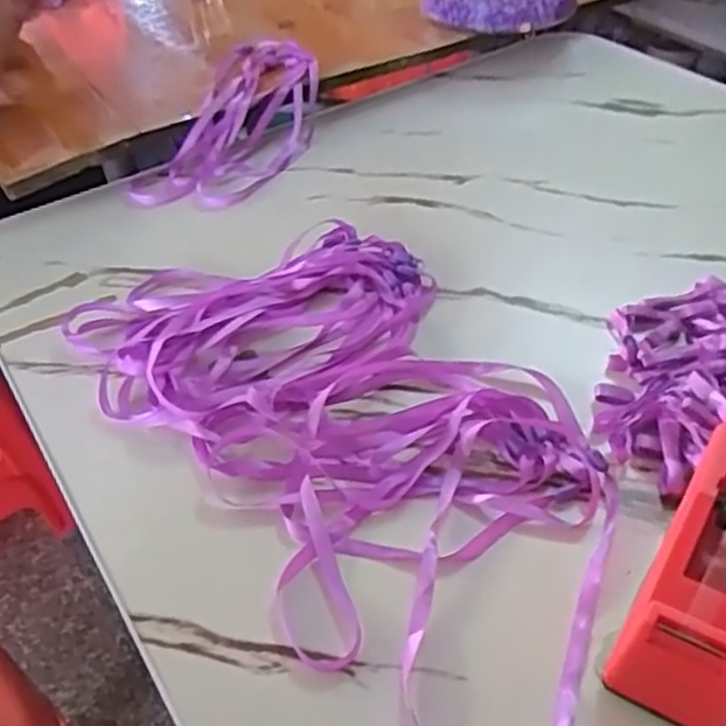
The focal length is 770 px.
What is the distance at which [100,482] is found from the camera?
1.697ft

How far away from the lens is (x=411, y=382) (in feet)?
1.85

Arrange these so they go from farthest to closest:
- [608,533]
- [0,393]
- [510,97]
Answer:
[0,393] > [510,97] > [608,533]

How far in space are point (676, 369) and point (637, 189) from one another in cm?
27.9

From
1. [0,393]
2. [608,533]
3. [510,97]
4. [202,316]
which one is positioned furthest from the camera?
[0,393]

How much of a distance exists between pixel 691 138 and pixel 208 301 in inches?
20.99

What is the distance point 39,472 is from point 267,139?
2.505 ft

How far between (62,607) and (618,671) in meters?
1.17

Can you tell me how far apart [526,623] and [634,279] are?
0.36m

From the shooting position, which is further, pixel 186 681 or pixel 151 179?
pixel 151 179

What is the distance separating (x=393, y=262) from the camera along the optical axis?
66.1cm

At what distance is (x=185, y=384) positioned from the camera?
0.56 meters

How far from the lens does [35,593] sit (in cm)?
133.0

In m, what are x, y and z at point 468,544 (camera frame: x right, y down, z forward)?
(0.062, 0.108, 0.447)

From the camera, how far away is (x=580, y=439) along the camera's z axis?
49.1 cm

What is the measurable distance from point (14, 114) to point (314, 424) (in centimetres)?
63.8

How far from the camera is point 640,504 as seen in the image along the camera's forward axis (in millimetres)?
467

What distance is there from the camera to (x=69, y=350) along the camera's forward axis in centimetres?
62.3

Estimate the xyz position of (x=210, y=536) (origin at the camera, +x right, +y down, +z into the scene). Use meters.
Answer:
(-0.095, 0.109, 0.477)

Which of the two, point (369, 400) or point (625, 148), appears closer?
point (369, 400)

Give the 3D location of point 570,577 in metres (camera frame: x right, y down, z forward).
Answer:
(0.119, 0.124, 0.433)

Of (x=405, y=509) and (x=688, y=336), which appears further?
(x=688, y=336)

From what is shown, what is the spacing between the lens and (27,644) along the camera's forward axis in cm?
125.9
